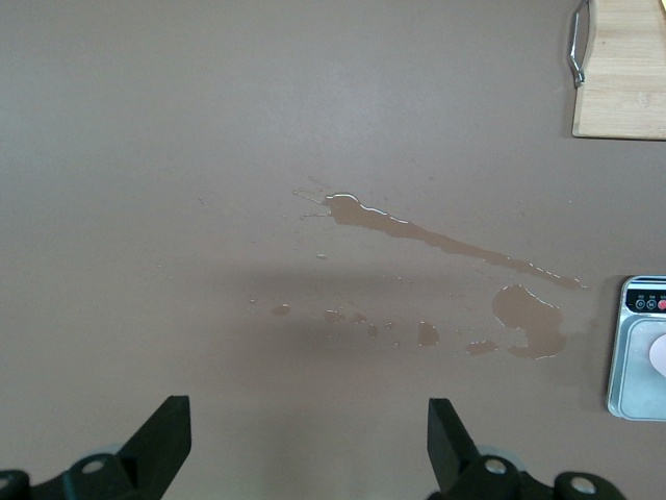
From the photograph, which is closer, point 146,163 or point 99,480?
point 99,480

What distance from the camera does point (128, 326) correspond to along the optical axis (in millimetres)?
580

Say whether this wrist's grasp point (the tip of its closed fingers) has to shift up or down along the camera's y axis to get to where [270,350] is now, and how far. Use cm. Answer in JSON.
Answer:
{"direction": "down", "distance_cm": 7.6}

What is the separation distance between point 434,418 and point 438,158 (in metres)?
0.435

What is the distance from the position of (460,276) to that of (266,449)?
38.7 centimetres

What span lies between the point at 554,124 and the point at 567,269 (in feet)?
0.634

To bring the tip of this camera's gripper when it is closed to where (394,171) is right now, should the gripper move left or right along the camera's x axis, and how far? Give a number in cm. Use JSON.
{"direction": "right", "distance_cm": 8.8}

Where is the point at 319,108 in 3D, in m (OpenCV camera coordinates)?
(-0.021, -0.188, 0.519)

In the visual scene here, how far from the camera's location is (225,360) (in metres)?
0.585

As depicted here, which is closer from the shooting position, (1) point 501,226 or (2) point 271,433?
(1) point 501,226

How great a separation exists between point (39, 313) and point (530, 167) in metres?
0.716

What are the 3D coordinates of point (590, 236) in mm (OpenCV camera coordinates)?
(342, -24, 538)

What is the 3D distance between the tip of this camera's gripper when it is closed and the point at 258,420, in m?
0.486

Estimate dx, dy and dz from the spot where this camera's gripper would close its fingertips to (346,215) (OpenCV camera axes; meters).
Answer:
(0.023, -0.115, 0.379)

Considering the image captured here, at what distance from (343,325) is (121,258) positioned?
32.7 centimetres

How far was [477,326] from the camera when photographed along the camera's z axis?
1.854ft

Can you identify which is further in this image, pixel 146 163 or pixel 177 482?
pixel 177 482

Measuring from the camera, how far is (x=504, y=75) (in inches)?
19.90

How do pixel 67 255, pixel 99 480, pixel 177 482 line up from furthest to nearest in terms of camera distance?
1. pixel 177 482
2. pixel 67 255
3. pixel 99 480

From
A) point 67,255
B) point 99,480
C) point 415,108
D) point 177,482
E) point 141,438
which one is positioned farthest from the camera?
point 177,482

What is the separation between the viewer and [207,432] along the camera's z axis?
23.88 inches

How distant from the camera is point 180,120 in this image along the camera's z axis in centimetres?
52.7

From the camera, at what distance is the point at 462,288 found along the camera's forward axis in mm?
556

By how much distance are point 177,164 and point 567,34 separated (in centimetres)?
52.3

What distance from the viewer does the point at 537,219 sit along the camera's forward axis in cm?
53.6

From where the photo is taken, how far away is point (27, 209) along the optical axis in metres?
0.554

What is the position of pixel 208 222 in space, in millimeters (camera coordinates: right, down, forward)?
(-174, -44, 550)
